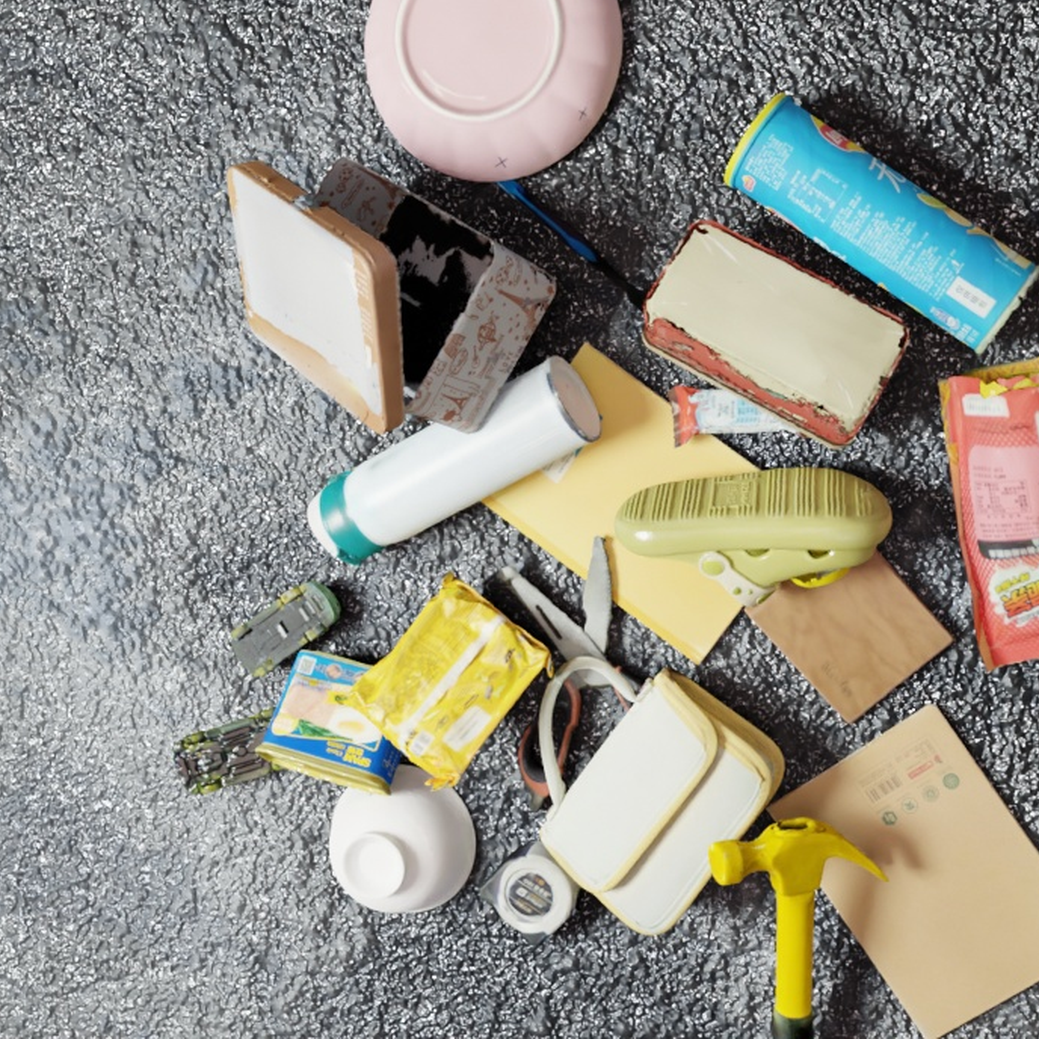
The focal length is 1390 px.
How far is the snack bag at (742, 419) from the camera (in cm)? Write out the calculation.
Opposite edges: (675, 443), (797, 428)
Actual size: about 8.7 cm
Size in the image = sqrt((797 - 675)^2 + (443 - 428)^2) = 123 px
Depth = focal length * actual size / size in the image = 1390 * 8.7 / 123 = 98.3 cm
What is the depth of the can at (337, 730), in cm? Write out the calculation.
Opposite edges: (270, 718), (401, 755)
Actual size: about 10.2 cm
Size in the image = sqrt((401 - 270)^2 + (755 - 718)^2) = 136 px
Depth = focal length * actual size / size in the image = 1390 * 10.2 / 136 = 104.2 cm
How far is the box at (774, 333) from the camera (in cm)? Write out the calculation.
Opposite edges: (659, 274), (881, 395)
Actual size: about 17.0 cm
Size in the image = sqrt((881 - 659)^2 + (395 - 274)^2) = 253 px
Depth = focal length * actual size / size in the image = 1390 * 17.0 / 253 = 93.4 cm
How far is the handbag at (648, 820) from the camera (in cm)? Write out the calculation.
Opposite edges: (730, 709), (591, 894)
Actual size: about 16.6 cm
Size in the image = sqrt((730 - 591)^2 + (894 - 709)^2) = 231 px
Depth = focal length * actual size / size in the image = 1390 * 16.6 / 231 = 99.9 cm
